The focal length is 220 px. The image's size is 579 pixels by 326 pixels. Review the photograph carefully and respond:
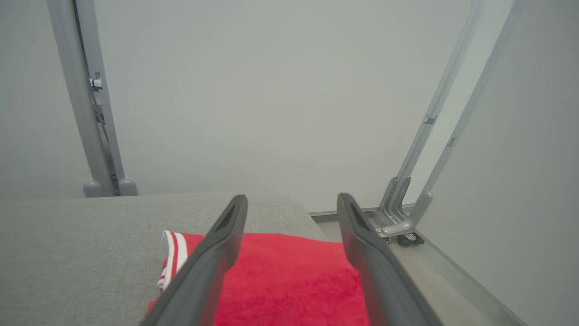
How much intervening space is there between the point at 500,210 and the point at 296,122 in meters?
0.56

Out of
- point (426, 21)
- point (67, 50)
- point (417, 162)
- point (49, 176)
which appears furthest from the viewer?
point (417, 162)

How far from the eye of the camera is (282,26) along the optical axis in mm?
521

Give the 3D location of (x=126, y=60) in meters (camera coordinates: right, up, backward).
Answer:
(-0.349, 0.260, -0.469)

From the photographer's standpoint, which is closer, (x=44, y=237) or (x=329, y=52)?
(x=44, y=237)

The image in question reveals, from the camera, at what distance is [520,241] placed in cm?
48.2

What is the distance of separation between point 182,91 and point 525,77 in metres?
0.80

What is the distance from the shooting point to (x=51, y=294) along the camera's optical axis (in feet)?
0.64

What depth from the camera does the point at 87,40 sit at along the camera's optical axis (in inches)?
16.98

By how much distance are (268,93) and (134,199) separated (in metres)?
0.40

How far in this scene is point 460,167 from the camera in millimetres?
595

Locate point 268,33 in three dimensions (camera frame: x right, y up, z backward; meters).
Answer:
(-0.047, 0.348, -0.520)

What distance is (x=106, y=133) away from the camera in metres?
0.52

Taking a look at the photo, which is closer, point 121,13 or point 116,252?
point 116,252

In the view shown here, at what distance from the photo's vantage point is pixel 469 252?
58.7 centimetres

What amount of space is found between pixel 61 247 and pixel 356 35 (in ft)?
2.32

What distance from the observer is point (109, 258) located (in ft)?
0.79
